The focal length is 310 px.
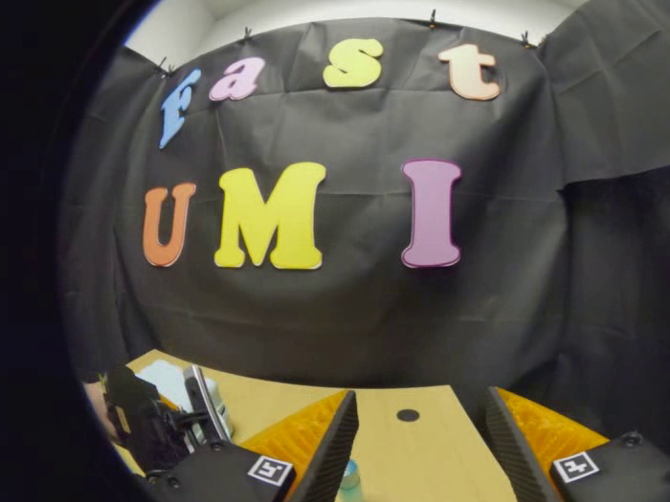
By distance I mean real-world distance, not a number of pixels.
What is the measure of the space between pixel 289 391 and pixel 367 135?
819 mm

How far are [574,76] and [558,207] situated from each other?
56.5cm

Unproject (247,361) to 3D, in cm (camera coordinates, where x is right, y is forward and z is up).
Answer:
(-28.1, 82.0, -35.9)

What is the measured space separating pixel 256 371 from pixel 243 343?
4.02 inches

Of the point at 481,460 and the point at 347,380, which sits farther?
the point at 347,380

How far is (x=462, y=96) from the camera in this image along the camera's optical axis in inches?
29.75

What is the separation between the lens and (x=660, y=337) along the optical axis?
0.363 metres

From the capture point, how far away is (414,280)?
736 millimetres

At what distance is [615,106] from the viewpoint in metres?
0.473

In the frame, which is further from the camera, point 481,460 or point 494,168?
point 494,168

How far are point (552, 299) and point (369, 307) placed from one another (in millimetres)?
550

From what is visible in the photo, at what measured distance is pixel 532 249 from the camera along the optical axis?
0.716 meters

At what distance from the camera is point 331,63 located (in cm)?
82.5

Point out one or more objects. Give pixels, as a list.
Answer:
- suitcase (165,379)
- green bottle (352,489)

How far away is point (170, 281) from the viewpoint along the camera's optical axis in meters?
0.889

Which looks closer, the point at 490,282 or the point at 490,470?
the point at 490,470

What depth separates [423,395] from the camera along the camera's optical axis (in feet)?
2.249

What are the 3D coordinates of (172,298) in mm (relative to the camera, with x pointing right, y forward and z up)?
(-554, 886, -165)
